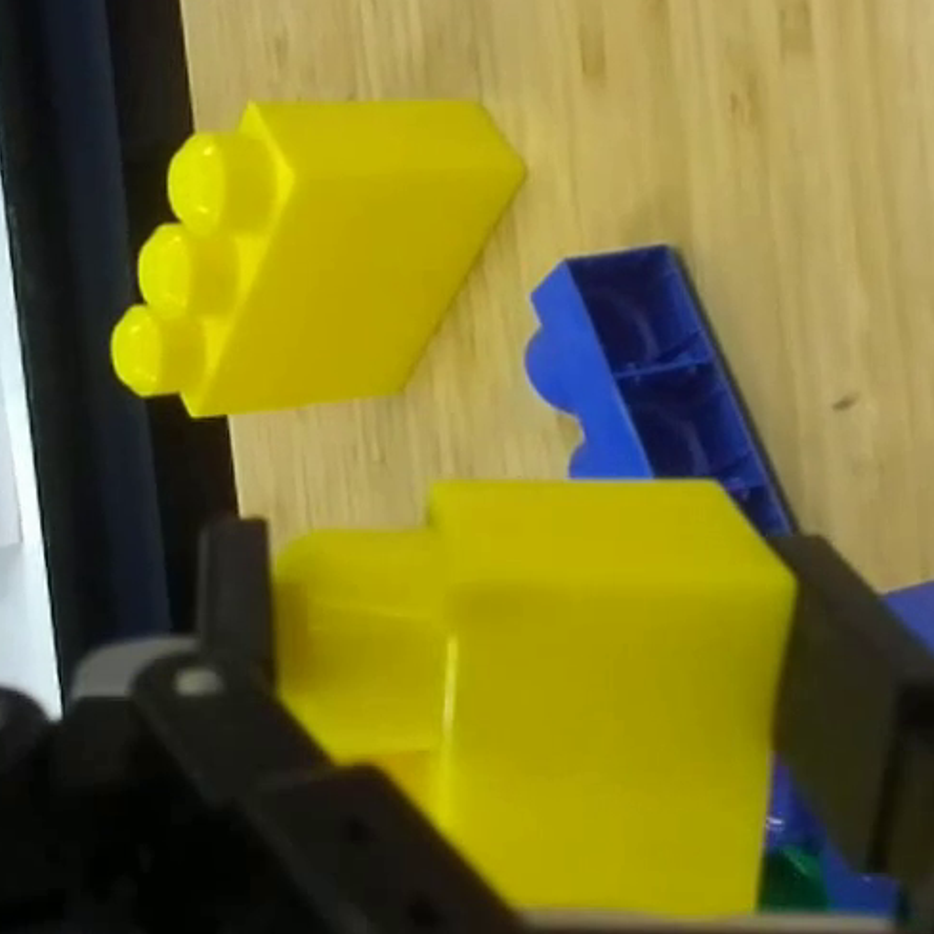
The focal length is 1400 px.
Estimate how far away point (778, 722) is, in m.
0.160
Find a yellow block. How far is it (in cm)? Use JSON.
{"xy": [340, 203], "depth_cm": 38.2}
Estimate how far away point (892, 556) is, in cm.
31.4
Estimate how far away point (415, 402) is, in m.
0.470
